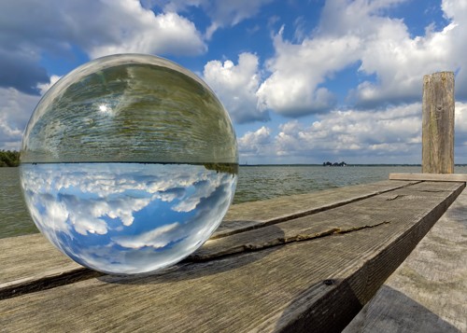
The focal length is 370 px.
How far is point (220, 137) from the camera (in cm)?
17.1
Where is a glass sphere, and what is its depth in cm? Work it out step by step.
Position in the image: (128, 164)
Endpoints: (76, 259), (182, 67)
Size in pixels = sqrt((182 - 76)**2 + (259 - 67)**2) = 219 px
True size ~ 9.0 cm
Distance = focal length * true size / size in pixels = 370 * 9.0 / 219 = 15.2 cm
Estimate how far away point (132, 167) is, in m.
0.15
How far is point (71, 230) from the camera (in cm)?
14.6
